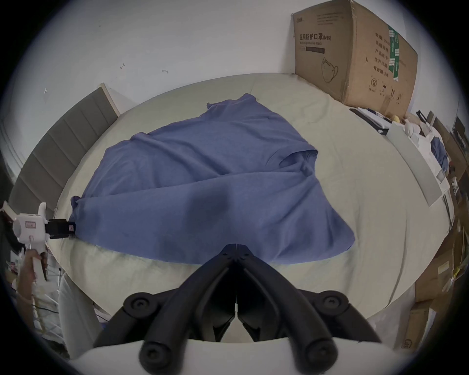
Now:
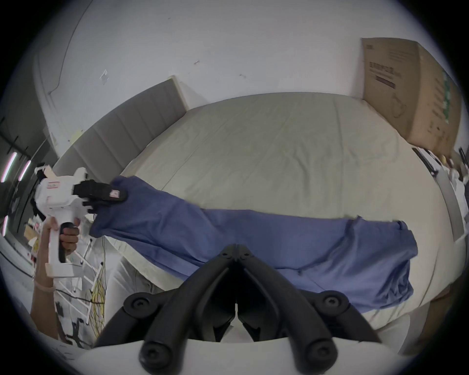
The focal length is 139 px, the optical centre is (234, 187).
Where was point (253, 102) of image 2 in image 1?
[172, 95]
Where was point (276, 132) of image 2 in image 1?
[174, 121]
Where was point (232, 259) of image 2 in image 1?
on the gripper
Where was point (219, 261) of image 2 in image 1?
on the gripper
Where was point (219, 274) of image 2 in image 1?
on the gripper
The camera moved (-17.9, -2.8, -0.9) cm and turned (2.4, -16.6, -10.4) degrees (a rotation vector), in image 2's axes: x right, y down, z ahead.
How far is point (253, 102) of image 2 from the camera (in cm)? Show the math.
Match in image 1: (172, 95)
Lens distortion: too large to triangulate
Depth by eye ≈ 74.6 cm
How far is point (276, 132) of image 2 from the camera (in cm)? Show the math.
Match in image 1: (174, 121)
Lens distortion: too large to triangulate
Depth by eye ≈ 44.1 cm
